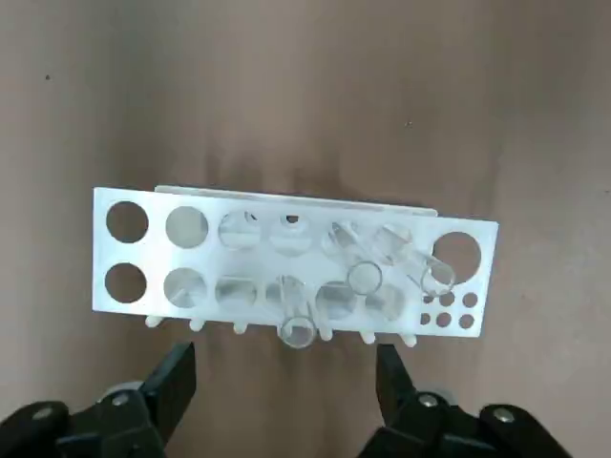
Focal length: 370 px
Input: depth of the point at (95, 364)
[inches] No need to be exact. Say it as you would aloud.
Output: Twelve inches.
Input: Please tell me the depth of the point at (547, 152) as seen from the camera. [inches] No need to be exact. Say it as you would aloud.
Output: Twelve inches.
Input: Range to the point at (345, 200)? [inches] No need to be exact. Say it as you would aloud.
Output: Twelve inches.
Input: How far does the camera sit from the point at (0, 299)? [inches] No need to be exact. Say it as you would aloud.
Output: Twelve inches.
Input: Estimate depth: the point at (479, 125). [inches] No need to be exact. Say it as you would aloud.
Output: Eleven inches.
